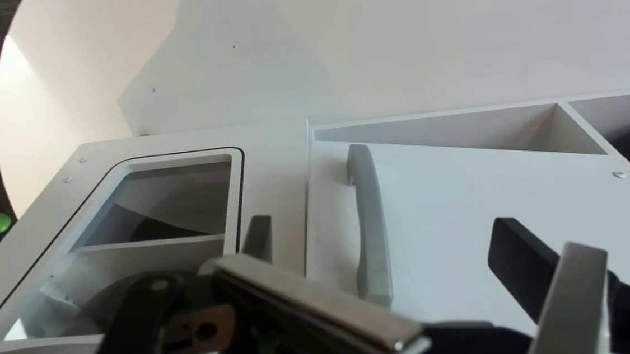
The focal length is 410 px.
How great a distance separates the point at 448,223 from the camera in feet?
0.807

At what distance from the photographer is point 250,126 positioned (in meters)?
0.421

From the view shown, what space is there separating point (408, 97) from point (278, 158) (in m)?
0.189

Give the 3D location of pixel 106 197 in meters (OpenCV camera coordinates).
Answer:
(-0.189, 0.018, 0.369)

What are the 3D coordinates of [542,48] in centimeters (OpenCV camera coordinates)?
(24.1, -13.6, 44.0)

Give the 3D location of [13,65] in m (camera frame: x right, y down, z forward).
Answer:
(-0.341, -0.127, 0.456)

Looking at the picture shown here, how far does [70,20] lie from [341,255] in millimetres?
399

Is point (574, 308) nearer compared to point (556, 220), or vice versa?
point (574, 308)

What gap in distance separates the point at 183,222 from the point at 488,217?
0.316m

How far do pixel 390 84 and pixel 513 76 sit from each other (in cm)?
13.4

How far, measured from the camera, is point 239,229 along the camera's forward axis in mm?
307

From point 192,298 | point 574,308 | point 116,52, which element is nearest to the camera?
point 574,308

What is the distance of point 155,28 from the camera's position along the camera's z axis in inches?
16.94

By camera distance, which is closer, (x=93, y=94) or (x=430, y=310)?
(x=430, y=310)

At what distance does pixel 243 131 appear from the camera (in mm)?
414

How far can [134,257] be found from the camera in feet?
1.078

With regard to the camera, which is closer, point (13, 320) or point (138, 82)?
point (13, 320)

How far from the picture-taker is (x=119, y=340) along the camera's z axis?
83mm

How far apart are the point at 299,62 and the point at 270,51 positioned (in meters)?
0.034

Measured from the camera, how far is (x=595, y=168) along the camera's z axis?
0.997 ft

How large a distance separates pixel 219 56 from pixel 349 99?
15.3 cm

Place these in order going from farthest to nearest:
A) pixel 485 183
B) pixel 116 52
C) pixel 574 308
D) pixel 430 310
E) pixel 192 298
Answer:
pixel 116 52 > pixel 485 183 > pixel 430 310 > pixel 192 298 > pixel 574 308

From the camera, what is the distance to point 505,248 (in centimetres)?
14.6
